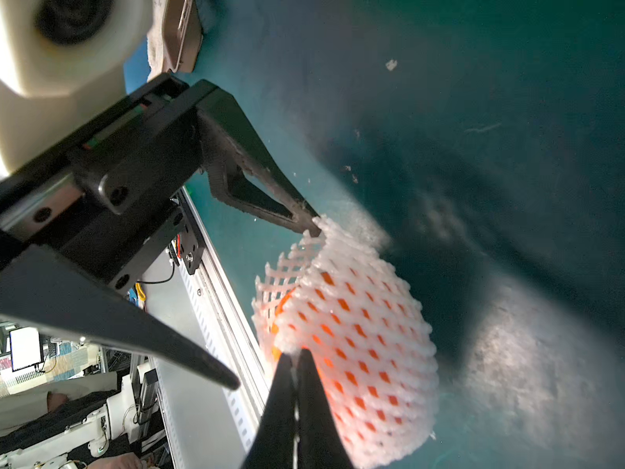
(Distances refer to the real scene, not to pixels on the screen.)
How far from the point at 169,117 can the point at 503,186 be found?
0.488 feet

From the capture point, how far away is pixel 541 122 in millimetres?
110

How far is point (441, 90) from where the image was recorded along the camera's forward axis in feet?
0.434

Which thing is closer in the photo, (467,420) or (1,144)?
(1,144)

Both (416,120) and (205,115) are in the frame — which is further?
(416,120)

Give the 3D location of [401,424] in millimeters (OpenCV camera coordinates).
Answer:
(34, 68, 109)

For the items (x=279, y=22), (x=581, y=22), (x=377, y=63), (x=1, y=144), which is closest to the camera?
(x=1, y=144)

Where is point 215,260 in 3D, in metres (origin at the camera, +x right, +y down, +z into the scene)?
(-0.128, 0.030, 0.337)

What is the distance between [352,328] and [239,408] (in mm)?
295

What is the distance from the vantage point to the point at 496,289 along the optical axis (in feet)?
0.420

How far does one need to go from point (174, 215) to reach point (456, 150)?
0.490 feet

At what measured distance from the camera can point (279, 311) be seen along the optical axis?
109mm

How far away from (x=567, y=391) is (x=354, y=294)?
0.300 feet

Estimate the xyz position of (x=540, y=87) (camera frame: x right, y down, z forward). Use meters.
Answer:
(0.089, -0.054, 0.109)

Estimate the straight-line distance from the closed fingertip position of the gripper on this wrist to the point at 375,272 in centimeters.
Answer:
5.0

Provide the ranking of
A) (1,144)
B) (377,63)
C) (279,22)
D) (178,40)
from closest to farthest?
1. (1,144)
2. (377,63)
3. (279,22)
4. (178,40)

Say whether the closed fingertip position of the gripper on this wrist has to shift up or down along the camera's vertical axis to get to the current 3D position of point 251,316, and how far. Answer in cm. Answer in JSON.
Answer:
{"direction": "down", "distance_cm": 3.7}

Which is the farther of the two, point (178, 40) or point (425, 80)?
point (178, 40)

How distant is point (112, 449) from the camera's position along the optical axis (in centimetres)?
80.7

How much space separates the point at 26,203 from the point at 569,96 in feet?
0.650

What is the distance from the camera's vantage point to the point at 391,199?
157 mm

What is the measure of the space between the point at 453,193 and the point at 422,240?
1.06 inches

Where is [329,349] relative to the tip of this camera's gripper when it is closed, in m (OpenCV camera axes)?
(0.014, -0.006, 0.003)

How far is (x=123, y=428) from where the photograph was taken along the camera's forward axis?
822 millimetres

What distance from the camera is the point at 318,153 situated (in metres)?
0.192

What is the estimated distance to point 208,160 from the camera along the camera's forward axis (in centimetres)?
14.2

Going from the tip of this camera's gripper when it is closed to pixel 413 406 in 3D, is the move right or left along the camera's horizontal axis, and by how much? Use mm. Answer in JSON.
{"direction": "right", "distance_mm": 47}
